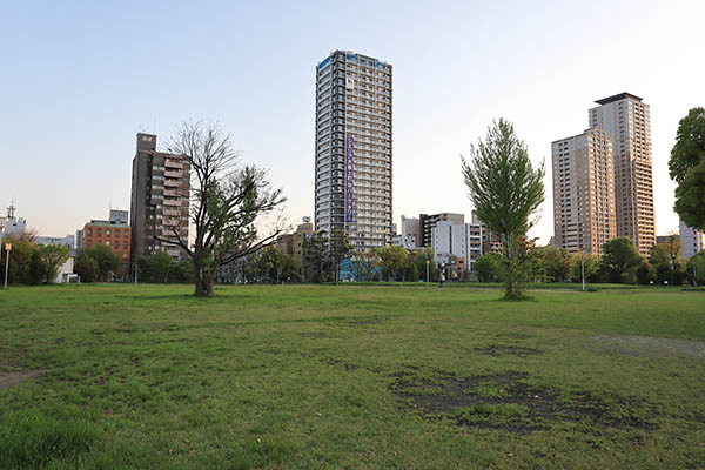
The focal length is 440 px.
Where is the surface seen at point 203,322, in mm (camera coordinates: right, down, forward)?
(-4853, 2858, 14398)

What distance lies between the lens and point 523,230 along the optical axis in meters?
28.7

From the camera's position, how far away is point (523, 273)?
27.7 m

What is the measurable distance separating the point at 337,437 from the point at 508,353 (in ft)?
18.8

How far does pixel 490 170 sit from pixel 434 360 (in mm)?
22587

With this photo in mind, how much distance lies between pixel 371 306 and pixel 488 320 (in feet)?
28.2

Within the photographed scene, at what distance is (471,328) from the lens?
1311 cm

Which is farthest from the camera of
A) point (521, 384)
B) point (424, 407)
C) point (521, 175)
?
point (521, 175)

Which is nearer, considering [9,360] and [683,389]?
[683,389]

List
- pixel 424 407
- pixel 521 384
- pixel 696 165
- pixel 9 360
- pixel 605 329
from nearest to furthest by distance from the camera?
pixel 424 407 → pixel 521 384 → pixel 9 360 → pixel 605 329 → pixel 696 165

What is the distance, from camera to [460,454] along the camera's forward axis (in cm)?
384

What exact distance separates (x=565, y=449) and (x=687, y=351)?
709 cm

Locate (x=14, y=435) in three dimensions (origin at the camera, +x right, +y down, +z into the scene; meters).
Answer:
(-3.00, 1.78, 3.91)

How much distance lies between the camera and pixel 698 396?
5641 mm

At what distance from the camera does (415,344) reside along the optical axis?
32.4 ft

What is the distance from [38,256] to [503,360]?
207ft

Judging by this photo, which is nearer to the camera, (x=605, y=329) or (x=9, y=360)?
(x=9, y=360)

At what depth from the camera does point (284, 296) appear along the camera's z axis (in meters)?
31.6

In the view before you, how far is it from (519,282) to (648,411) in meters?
24.4

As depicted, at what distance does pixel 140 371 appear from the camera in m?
6.90

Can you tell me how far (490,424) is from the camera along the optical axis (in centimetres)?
466

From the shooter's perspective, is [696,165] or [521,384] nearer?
[521,384]

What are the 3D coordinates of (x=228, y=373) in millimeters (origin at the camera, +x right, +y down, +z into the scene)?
(-1931, 2151, 6871)
